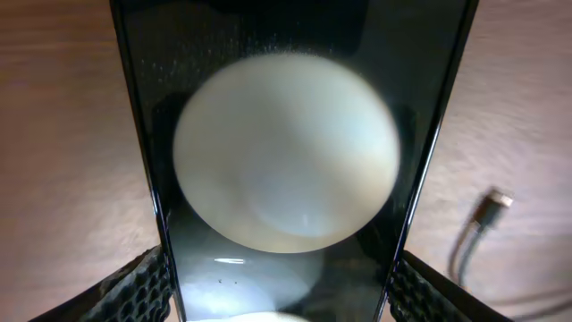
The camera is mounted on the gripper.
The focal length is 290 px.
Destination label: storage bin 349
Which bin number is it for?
349
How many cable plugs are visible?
One
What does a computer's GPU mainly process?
Graphics
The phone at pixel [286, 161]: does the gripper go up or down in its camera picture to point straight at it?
up
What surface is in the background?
A brown wooden surface
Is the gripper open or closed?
Closed on an object
